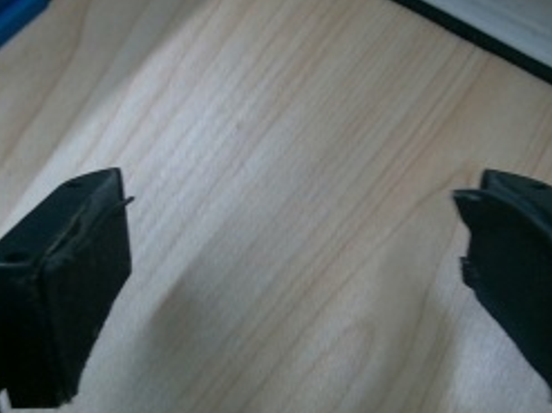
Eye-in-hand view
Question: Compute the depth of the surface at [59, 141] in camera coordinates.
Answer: around 13.1 cm

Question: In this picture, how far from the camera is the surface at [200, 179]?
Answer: around 12.7 cm

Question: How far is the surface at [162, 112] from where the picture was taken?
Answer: around 13.5 cm

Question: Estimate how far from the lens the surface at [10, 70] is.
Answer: around 14.1 cm

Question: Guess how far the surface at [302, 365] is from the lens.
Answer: around 10.8 cm

